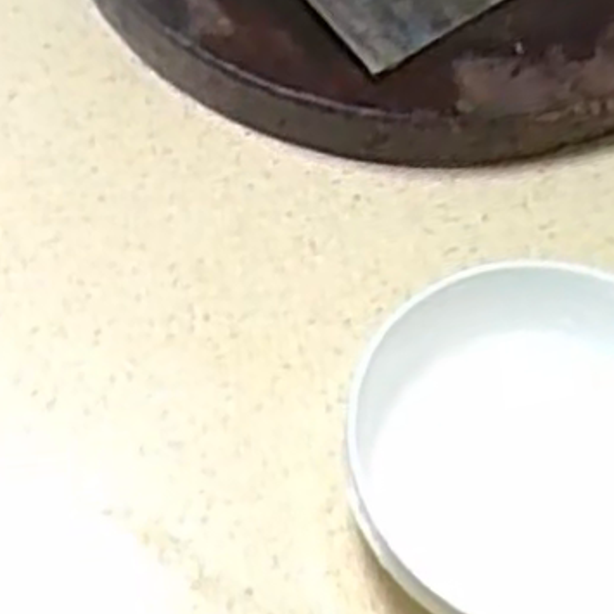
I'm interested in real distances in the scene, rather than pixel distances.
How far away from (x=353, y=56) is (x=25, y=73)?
0.168m

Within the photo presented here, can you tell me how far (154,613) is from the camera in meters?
0.477

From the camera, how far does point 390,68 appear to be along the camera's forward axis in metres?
0.567

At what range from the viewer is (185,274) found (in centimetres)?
54.8

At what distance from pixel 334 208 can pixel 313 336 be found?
0.069 meters

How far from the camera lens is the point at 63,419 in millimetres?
511

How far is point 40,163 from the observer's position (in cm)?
57.0

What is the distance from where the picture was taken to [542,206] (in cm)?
59.1

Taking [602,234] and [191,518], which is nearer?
[191,518]

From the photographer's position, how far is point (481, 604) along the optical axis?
0.427 meters

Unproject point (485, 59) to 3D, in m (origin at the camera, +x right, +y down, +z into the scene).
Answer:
(0.081, -0.115, 0.575)

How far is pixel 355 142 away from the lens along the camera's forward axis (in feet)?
1.907

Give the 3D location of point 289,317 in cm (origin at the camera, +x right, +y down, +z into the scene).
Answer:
(-0.9, 0.5, 54.6)

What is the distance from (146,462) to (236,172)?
0.509 feet

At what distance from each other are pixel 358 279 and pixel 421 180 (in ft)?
0.208

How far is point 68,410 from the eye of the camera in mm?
513

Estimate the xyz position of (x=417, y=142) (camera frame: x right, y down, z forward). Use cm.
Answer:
(5.0, -7.7, 57.7)

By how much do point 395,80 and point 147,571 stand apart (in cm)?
24.8

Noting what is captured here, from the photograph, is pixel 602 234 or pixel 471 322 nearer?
pixel 471 322

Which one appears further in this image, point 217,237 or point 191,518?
point 217,237

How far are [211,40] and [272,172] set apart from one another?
69 mm
